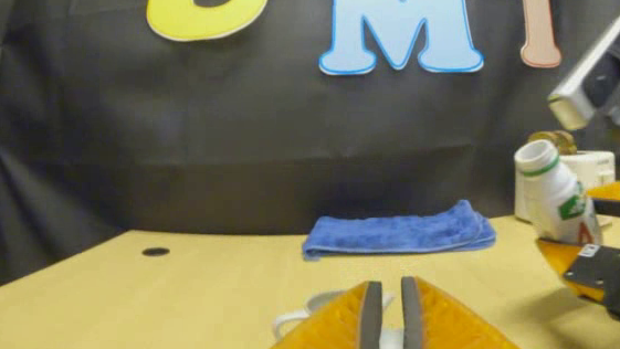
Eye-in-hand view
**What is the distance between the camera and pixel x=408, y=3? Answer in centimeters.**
About 70.8 cm

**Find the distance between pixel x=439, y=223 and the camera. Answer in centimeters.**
About 67.5 cm

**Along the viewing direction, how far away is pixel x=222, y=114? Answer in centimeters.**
About 74.3 cm

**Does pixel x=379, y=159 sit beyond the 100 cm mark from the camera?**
No

